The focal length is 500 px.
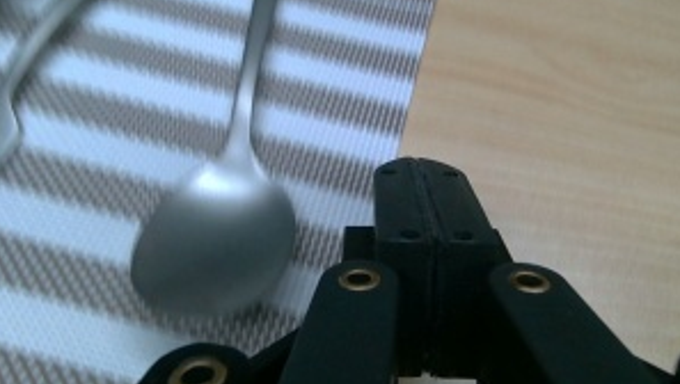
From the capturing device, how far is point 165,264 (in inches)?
4.79

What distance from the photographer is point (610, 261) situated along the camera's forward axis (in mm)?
129

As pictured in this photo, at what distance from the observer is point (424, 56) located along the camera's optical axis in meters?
0.162

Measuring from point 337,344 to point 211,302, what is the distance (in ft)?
0.218

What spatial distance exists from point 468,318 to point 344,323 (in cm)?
2.5

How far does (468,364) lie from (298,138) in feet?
0.271

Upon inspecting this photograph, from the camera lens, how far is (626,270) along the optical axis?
0.128 meters

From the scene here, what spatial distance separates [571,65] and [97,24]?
0.513 ft

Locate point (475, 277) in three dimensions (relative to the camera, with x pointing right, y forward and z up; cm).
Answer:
(2.1, 7.7, -1.3)

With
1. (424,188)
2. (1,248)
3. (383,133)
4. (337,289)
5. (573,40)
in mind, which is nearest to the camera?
(337,289)

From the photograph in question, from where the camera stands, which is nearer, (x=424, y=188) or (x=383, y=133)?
(x=424, y=188)

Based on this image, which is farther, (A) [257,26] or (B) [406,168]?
(A) [257,26]

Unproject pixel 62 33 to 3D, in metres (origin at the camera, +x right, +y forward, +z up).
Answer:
(-0.085, 0.155, 0.049)

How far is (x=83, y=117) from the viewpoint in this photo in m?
0.141

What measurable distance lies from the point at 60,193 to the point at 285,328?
0.067 metres

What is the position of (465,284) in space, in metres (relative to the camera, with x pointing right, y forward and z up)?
(0.020, 0.077, -0.014)

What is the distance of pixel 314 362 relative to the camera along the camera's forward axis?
2.20 inches

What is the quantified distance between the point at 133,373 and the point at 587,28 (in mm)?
179

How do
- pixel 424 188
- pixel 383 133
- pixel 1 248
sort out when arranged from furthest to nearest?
pixel 383 133, pixel 1 248, pixel 424 188

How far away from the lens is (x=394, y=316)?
0.063 meters

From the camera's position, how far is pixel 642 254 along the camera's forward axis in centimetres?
13.1

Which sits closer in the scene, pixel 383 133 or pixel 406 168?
pixel 406 168

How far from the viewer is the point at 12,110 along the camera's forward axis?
0.140 m
